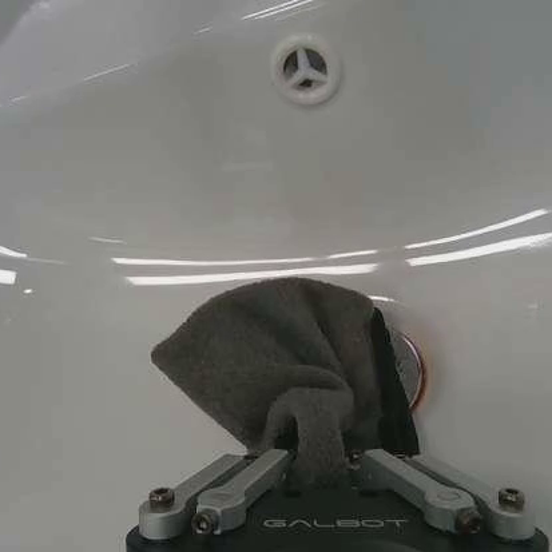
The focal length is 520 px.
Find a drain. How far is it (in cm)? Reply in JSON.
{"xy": [413, 369], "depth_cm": 22.9}
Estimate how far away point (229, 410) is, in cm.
20.2
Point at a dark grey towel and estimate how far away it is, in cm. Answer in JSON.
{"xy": [265, 358], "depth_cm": 20.2}
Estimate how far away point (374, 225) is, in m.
0.239
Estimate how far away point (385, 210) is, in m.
0.235
